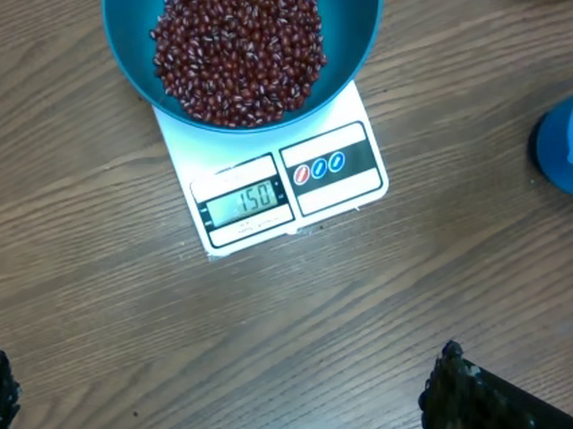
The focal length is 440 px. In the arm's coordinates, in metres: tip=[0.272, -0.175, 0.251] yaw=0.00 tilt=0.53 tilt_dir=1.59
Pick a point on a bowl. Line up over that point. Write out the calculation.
Bowl: at (355, 39)
Where the gripper would land: (230, 286)
Gap right in the image ≈ 0.080 m
Gap up in the image ≈ 0.166 m
Image right, in the arm's axes = (cos(yaw), sin(yaw)) = (cos(0.00), sin(0.00)) = (1.000, 0.000)
Image up, in the arm's axes = (-sin(yaw), cos(yaw)) = (0.000, 1.000)
Move = gap right · image right + gap up · image up = 0.080 · (1.000, 0.000) + 0.166 · (0.000, 1.000) = (0.080, 0.166) m
Target = tip + move = (0.272, -0.175) + (0.080, 0.166) = (0.352, -0.009) m
Distance to move = √(0.080² + 0.166²) = 0.184 m
Lined up before the move (within 0.02 m)? 0.184 ≥ 0.02, so no
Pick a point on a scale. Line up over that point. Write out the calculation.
Scale: at (332, 167)
Where the gripper would land: (230, 286)
Gap right in the image ≈ 0.078 m
Gap up in the image ≈ 0.093 m
Image right, in the arm's axes = (cos(yaw), sin(yaw)) = (cos(0.00), sin(0.00)) = (1.000, 0.000)
Image up, in the arm's axes = (-sin(yaw), cos(yaw)) = (0.000, 1.000)
Move = gap right · image right + gap up · image up = 0.078 · (1.000, 0.000) + 0.093 · (0.000, 1.000) = (0.078, 0.093) m
Target = tip + move = (0.272, -0.175) + (0.078, 0.093) = (0.350, -0.082) m
Distance to move = √(0.078² + 0.093²) = 0.121 m
Lined up before the move (within 0.02 m)? 0.121 ≥ 0.02, so no
